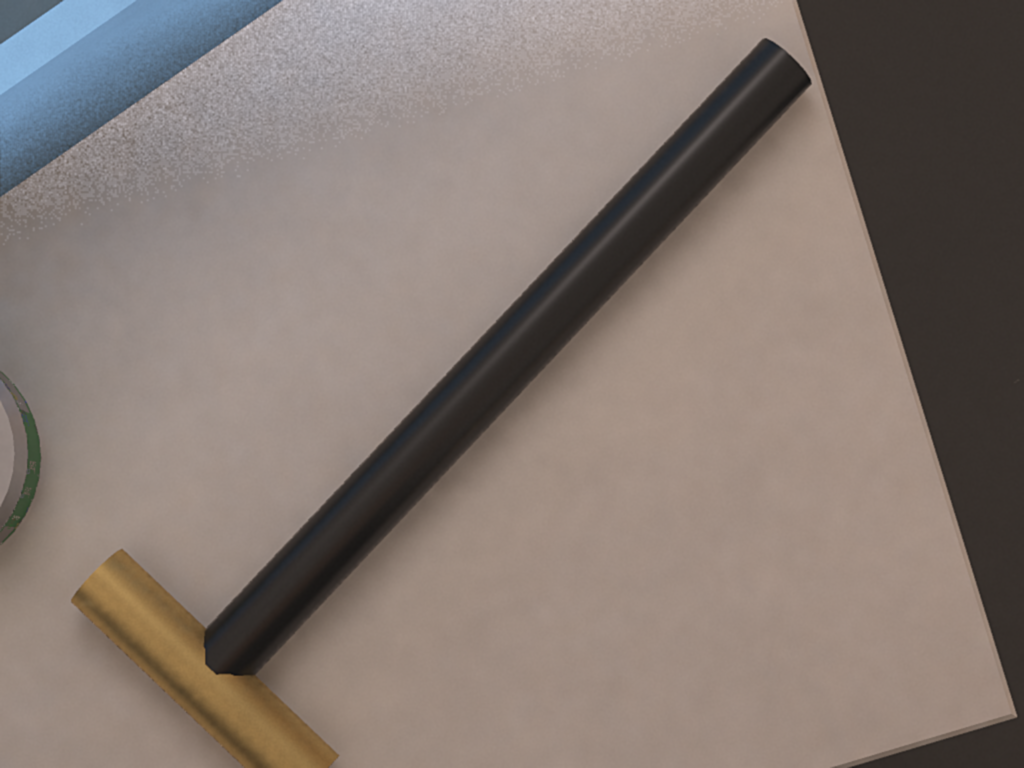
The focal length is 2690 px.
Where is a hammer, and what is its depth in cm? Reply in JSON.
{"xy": [424, 441], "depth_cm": 97.6}
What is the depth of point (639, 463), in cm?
100.0
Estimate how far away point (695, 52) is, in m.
1.01
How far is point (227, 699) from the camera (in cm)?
96.9
